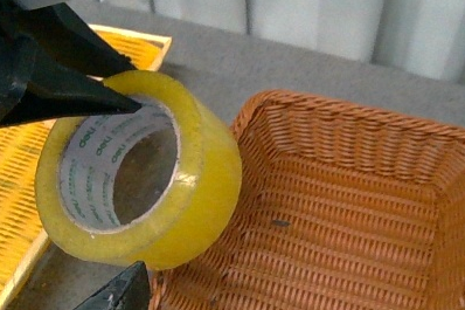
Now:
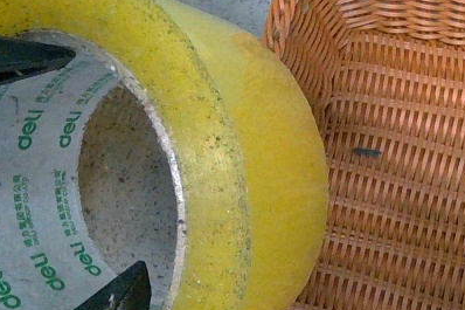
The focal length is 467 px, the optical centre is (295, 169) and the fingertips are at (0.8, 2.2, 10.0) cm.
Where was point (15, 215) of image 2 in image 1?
[86, 184]
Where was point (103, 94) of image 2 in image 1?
[138, 139]
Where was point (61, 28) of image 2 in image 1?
[142, 92]
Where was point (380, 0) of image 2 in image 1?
[298, 135]
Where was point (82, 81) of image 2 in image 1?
[133, 128]
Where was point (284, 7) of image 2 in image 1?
[237, 129]
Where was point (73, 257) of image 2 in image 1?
[108, 216]
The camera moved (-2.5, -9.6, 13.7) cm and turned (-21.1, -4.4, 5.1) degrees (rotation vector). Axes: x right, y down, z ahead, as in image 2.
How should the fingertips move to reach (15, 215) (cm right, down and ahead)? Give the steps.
In image 1: (86, 184)
Lens distortion: small
Corrected for the turn = (86, 184) rotated by (21.1, 4.4, -5.1) degrees = (113, 26)
Disparity in y = 26 − 215 = -189 px
Pixels from centre = 26 − 169 = -143 px
Depth = (focal length × move down − pixels from centre × move ahead) / disparity = (467 × (-9.6) − (-143) × 13.7) / (-189) = (-4483.2 − (-1959.1)) / (-189) = -2524.1 / (-189) = 13.4 cm
Right of the camera = (x − centre x) × depth / focal length = (15 − 295) × 13.4 / 467 = -8.0 cm
Down from the camera = (y − centre y) × depth / focal length = (215 − 169) × 13.4 / 467 = 1.3 cm
Offset = (right, down, depth) − fingertips = (-8.0, 1.3, 13.4) − (0.8, 2.2, 10.0) = (-8.8, -0.9, 3.4) cm
Between the fingers? no
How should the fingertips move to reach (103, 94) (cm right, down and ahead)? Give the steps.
In image 1: (138, 139)
Lens distortion: small
Corrected for the turn = (138, 139) rotated by (21.1, 4.4, -5.1) degrees = (155, -29)
Disparity in y = -29 − 94 = -123 px
Pixels from centre = -29 − 169 = -198 px
Depth = (focal length × move down − pixels from centre × move ahead) / disparity = (467 × (-9.6) − (-198) × 13.7) / (-123) = (-4483.2 − (-2712.6)) / (-123) = -1770.6 / (-123) = 14.4 cm
Right of the camera = (x − centre x) × depth / focal length = (103 − 295) × 14.4 / 467 = -5.9 cm
Down from the camera = (y − centre y) × depth / focal length = (94 − 169) × 14.4 / 467 = -2.3 cm
Offset = (right, down, depth) − fingertips = (-5.9, -2.3, 14.4) − (0.8, 2.2, 10.0) = (-6.7, -4.5, 4.4) cm
Between the fingers? no
